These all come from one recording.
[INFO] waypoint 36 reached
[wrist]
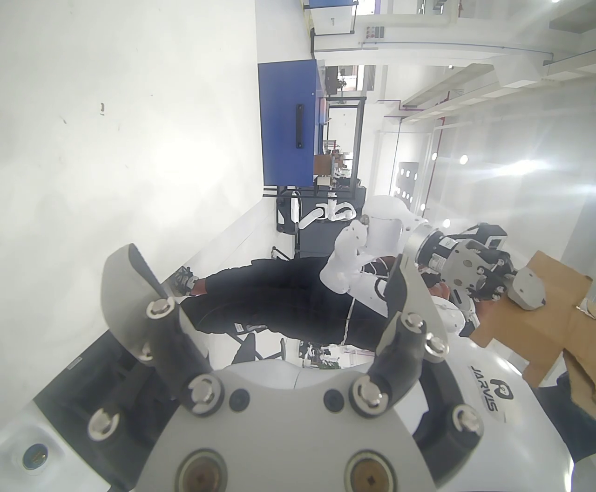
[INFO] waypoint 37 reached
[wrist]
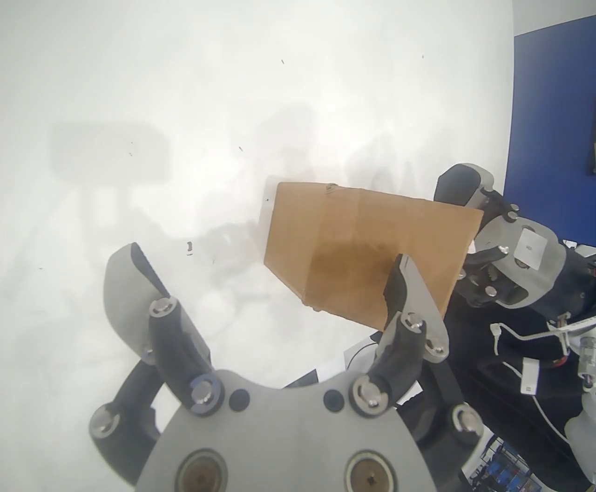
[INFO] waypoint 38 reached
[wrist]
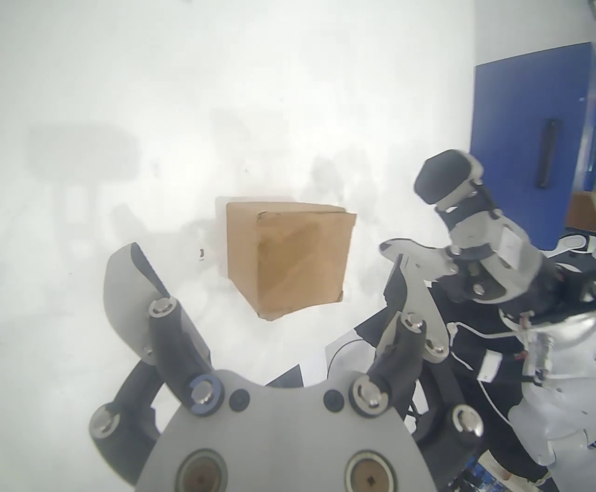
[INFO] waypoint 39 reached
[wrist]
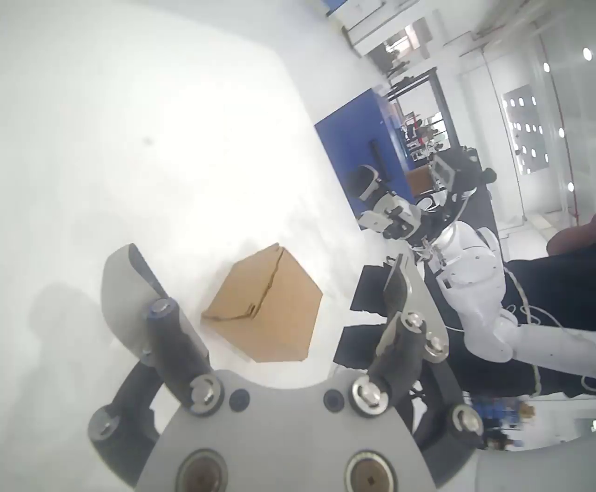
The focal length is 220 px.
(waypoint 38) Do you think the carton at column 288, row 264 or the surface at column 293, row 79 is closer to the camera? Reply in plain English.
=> Going with the carton at column 288, row 264.
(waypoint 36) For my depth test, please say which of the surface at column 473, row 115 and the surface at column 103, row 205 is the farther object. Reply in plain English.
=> Probably the surface at column 473, row 115.
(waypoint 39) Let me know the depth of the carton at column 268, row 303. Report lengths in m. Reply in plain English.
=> The depth is 0.19 m.
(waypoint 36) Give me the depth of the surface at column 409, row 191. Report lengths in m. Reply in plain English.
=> That's 6.86 m.
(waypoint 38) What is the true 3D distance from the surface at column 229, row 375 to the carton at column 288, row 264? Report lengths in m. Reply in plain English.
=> roughly 0.10 m
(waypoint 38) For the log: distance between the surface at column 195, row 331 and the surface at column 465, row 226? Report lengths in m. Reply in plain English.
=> It's about 0.23 m.
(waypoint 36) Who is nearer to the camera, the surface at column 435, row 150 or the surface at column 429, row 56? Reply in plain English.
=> I'd say the surface at column 429, row 56.
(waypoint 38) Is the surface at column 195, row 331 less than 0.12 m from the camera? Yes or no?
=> Yes
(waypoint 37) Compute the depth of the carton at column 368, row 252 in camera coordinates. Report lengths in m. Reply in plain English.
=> Its depth is about 0.13 m.
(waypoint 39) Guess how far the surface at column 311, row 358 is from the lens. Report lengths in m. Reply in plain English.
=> Depth: 0.35 m.
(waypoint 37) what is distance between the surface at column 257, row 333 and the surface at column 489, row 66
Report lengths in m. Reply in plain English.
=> Around 0.47 m, point to point.
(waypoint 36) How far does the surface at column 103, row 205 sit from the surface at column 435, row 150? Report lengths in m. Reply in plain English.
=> The distance is about 7.89 m.
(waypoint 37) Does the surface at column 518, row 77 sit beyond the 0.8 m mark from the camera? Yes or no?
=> No
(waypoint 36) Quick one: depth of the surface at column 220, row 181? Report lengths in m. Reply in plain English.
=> Maybe 0.44 m.
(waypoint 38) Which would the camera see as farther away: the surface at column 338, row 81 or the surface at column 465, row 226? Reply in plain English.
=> The farther one is the surface at column 338, row 81.
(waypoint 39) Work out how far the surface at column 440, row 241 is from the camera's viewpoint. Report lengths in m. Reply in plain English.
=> Looks like 0.34 m.
